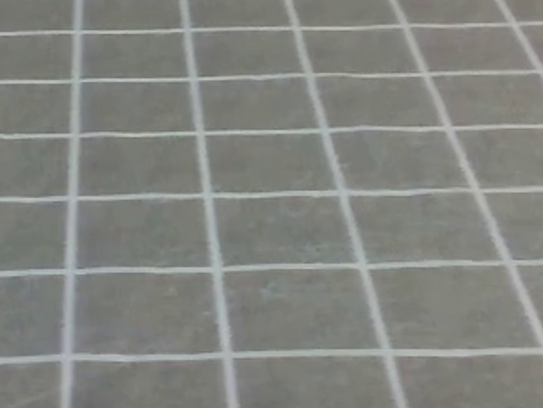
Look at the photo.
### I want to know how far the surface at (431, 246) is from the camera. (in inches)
15.6

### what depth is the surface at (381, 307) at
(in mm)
368

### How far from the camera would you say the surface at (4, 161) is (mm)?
421

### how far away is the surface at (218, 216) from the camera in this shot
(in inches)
15.8

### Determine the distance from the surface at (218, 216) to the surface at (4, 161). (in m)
0.091

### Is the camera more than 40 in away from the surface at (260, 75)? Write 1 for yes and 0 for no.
0

